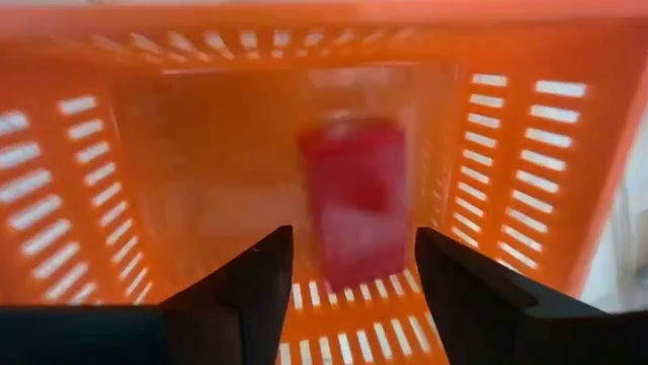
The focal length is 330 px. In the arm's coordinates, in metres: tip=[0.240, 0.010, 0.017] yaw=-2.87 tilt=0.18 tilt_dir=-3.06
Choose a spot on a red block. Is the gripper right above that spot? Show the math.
Red block: at (353, 193)
Going straight down, the gripper lands at: (343, 215)
Offset right in the image ≈ 0.004 m
Offset up in the image ≈ 0.009 m
Image right, in the arm's axes = (cos(yaw), sin(yaw)) = (cos(-2.87), sin(-2.87)) = (-0.963, -0.268)
Image up, in the arm's axes = (-sin(yaw), cos(yaw)) = (0.268, -0.963)
Move = offset right × image right + offset up × image up = 0.004 × (-0.963, -0.268) + 0.009 × (0.268, -0.963) = (-0.001, -0.010) m
Target = tip + move = (0.240, 0.010) + (-0.001, -0.010) = (0.239, 0.000) m
Distance to move = √((-0.001)² + (-0.010)²) = 0.010 m
Lined up (within 0.02 m)? 0.010 < 0.02, so yes
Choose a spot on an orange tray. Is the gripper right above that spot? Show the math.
Orange tray: at (120, 152)
Going straight down, the gripper lands at: (343, 215)
Offset right in the image ≈ -0.077 m
Offset up in the image ≈ 0.027 m
Image right, in the arm's axes = (cos(yaw), sin(yaw)) = (cos(-2.87), sin(-2.87)) = (-0.963, -0.268)
Image up, in the arm's axes = (-sin(yaw), cos(yaw)) = (0.268, -0.963)
Move = offset right × image right + offset up × image up = -0.077 × (-0.963, -0.268) + 0.027 × (0.268, -0.963) = (0.081, -0.005) m
Target = tip + move = (0.240, 0.010) + (0.081, -0.005) = (0.321, 0.005) m
Distance to move = √(0.081² + (-0.005)²) = 0.081 m
Lined up (within 0.02 m)? 0.081 ≥ 0.02, so no
